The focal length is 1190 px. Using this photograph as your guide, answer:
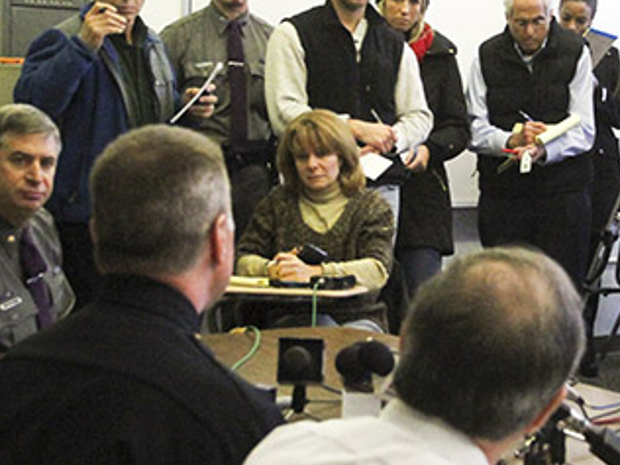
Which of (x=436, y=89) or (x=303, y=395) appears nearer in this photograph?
(x=303, y=395)

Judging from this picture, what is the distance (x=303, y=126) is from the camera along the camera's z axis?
3755 mm

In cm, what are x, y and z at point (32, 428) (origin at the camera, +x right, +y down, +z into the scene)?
(-34, 24, 147)

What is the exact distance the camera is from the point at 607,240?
449 cm

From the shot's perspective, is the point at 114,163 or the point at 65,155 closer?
the point at 114,163

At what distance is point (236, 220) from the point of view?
4.18 m

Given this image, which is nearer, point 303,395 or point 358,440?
point 358,440

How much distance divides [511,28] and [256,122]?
1.28 m

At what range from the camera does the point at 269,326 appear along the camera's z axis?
3599 mm

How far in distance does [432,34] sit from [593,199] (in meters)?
1.32

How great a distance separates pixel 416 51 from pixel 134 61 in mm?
1323

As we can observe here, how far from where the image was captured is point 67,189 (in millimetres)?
3726

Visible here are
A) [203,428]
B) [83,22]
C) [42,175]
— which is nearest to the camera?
[203,428]

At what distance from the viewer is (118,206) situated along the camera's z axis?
1.66 metres

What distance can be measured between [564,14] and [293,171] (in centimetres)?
231

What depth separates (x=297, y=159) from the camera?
3.77 meters

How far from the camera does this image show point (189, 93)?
3922 mm

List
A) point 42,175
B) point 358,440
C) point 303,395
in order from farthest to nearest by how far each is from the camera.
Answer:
point 42,175 > point 303,395 > point 358,440

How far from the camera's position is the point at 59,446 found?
1440mm

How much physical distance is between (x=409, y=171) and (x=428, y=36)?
0.78 metres

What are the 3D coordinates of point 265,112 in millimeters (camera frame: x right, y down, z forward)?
(-159, -431, 4293)

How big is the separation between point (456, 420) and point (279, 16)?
4.05 m

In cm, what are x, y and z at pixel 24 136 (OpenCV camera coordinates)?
(-66, -22, 276)
